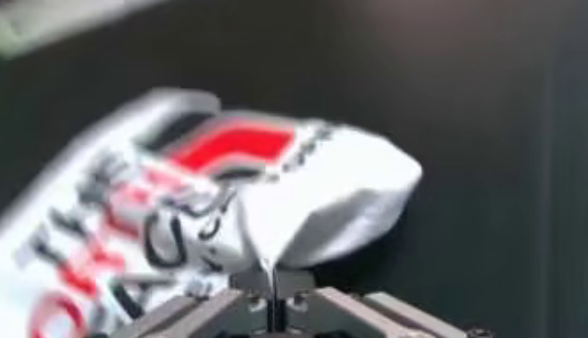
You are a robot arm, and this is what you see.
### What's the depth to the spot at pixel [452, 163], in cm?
It's 25.7 cm away.

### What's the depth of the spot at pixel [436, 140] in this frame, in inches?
Maybe 10.7 in.

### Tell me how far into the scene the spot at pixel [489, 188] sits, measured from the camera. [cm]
24.0 cm.

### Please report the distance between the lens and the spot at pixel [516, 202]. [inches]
9.0 in from the camera.

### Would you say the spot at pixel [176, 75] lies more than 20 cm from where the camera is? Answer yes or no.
Yes.

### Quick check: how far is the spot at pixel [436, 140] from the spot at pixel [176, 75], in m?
0.236 m or so.

